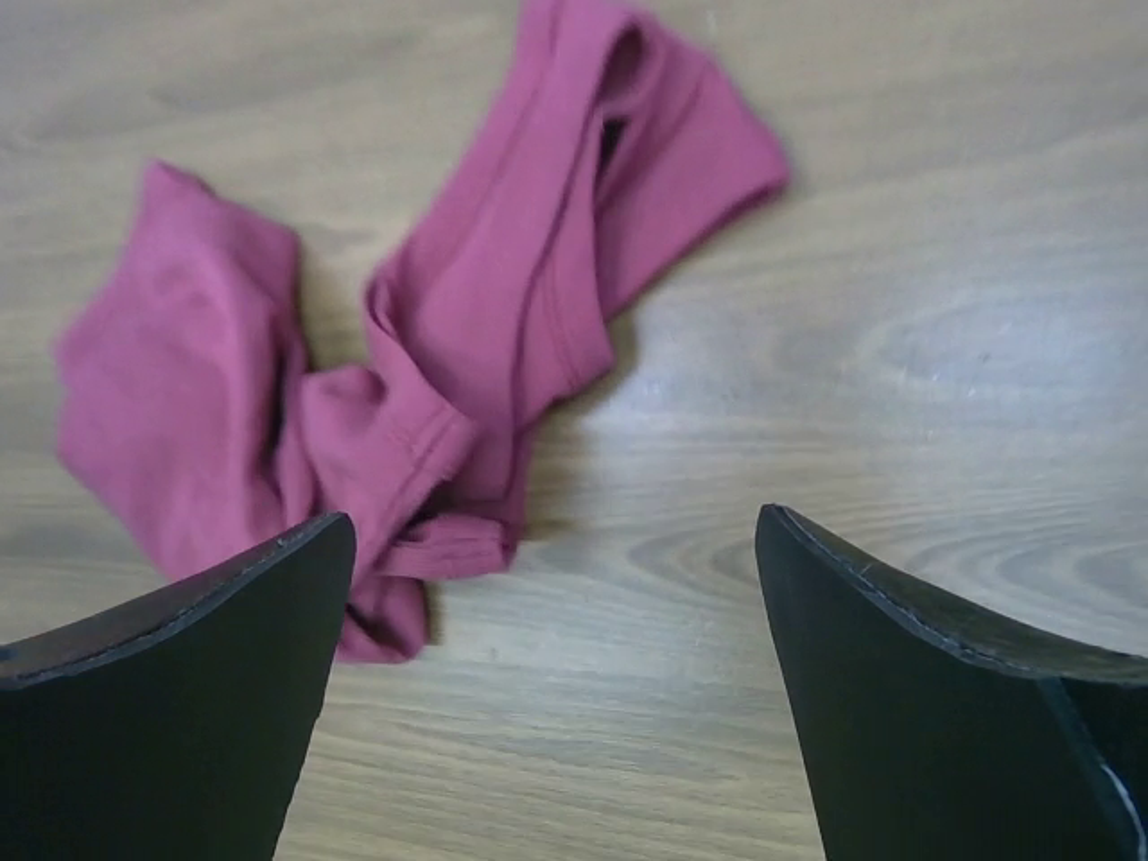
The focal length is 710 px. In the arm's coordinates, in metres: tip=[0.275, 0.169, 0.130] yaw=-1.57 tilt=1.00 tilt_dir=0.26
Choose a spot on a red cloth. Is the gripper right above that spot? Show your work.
Red cloth: at (201, 429)
Spot straight below the gripper: (677, 512)
Offset right in the picture ≈ -0.196 m
Offset up in the picture ≈ 0.035 m
Picture right, in the arm's axes = (cos(yaw), sin(yaw)) = (cos(-1.57), sin(-1.57)) = (0.001, -1.000)
Picture up, in the arm's axes = (-sin(yaw), cos(yaw)) = (1.000, 0.001)
Move = offset right · picture right + offset up · picture up = -0.196 · (0.001, -1.000) + 0.035 · (1.000, 0.001) = (0.035, 0.196) m
New position = tip + move = (0.275, 0.169) + (0.035, 0.196) = (0.310, 0.365) m
Distance to move = √(0.035² + 0.196²) = 0.199 m
Lined up (within 0.02 m)? 0.199 ≥ 0.02, so no
